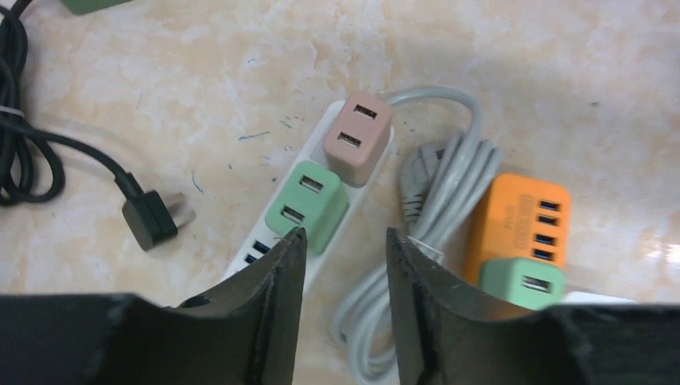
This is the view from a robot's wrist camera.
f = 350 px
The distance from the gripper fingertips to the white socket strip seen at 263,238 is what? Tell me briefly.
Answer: Approximately 8.2cm.
